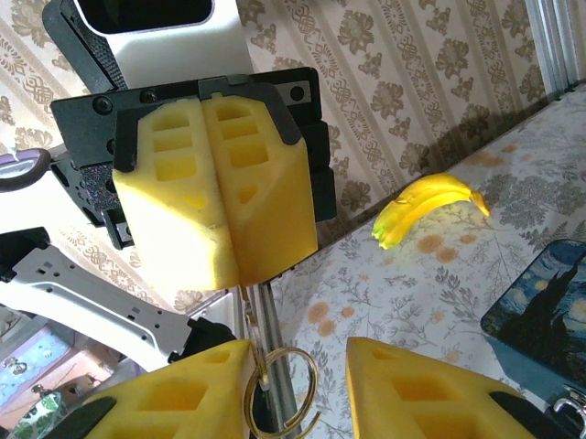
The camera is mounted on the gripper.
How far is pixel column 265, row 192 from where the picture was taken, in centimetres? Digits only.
8.3
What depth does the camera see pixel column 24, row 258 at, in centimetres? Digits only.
37.4
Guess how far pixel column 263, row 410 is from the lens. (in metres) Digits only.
0.462
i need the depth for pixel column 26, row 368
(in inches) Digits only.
25.9
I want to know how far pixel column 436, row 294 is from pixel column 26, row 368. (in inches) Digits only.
28.9
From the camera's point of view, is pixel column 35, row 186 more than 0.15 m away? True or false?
True.
